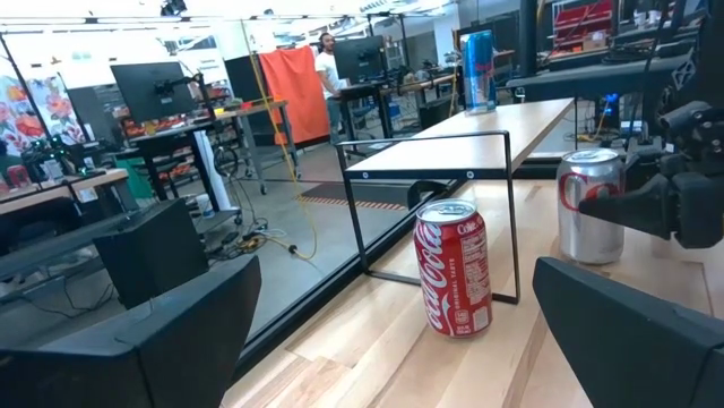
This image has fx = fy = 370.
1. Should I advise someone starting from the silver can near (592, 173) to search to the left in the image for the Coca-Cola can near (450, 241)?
Yes
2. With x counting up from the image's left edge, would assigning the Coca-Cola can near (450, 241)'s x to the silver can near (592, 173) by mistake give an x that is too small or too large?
Too small
